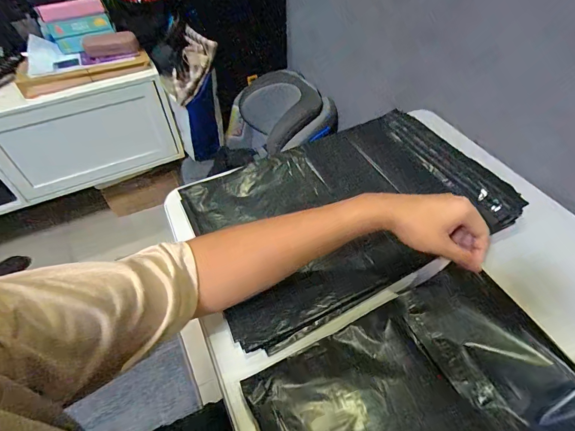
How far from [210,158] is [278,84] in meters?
0.43

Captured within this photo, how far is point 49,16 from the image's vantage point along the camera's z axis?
3.762 ft

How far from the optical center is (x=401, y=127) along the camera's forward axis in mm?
643

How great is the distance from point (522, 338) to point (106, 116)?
1257 millimetres

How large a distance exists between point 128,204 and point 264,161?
1.17 m

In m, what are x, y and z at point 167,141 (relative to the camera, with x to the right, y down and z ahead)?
(-0.460, -0.284, 1.273)

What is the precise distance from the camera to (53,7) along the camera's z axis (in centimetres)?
112.0

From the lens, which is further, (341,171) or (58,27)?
(58,27)

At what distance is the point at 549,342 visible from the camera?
1.199 ft

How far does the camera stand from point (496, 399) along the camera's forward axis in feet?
1.18

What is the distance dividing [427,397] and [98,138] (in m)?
1.24

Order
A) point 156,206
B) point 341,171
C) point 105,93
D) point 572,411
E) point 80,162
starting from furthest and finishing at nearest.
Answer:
point 156,206 → point 80,162 → point 105,93 → point 341,171 → point 572,411

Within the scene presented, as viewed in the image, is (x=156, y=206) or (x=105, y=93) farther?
(x=156, y=206)

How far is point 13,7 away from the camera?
1185 mm

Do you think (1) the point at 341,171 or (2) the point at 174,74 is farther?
(2) the point at 174,74

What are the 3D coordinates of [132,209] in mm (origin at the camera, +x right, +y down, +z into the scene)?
(-721, -29, 1554)

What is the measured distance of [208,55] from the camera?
1111 millimetres

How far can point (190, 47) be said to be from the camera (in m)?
1.15

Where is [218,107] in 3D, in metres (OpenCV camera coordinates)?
(-0.284, -0.440, 1.364)

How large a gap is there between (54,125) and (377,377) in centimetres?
121.1

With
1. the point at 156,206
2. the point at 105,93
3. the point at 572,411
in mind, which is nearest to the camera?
the point at 572,411

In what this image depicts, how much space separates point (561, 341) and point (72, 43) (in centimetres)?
153.1

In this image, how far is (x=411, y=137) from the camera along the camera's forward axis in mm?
630
